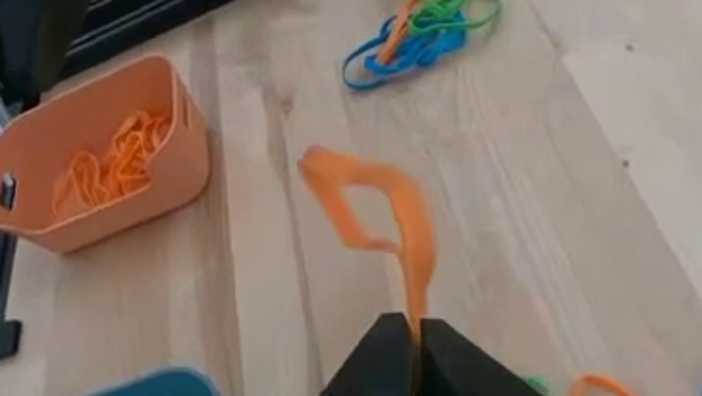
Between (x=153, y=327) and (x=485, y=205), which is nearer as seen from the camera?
(x=485, y=205)

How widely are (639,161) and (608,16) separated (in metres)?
0.12

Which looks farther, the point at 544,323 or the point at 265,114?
the point at 265,114

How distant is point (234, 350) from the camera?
1.173 ft

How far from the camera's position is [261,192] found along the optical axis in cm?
42.0

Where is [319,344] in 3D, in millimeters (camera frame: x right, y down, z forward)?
(-17, 81, 340)

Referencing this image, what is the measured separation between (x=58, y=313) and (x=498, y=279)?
0.30 metres

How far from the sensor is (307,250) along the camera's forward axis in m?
0.38

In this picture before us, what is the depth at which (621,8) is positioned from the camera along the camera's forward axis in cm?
39.6

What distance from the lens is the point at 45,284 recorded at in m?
0.45

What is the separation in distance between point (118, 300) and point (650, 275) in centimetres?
32.3

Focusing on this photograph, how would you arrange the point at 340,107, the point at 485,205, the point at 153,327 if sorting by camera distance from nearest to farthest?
the point at 485,205, the point at 153,327, the point at 340,107

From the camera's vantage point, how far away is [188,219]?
431 mm

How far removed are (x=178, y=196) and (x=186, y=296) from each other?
7.1 cm

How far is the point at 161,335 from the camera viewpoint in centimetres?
38.3

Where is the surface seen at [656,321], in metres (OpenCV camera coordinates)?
(0.141, 0.057, 0.282)

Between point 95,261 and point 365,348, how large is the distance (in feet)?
1.30

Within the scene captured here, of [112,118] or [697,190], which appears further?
[112,118]

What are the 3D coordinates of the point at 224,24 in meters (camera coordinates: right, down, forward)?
(-0.109, -0.149, 0.548)

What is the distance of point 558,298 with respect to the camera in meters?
0.31

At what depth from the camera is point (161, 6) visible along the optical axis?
1.862ft

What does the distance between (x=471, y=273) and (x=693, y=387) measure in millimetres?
116

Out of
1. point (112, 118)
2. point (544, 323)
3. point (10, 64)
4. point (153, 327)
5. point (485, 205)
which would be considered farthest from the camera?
point (112, 118)
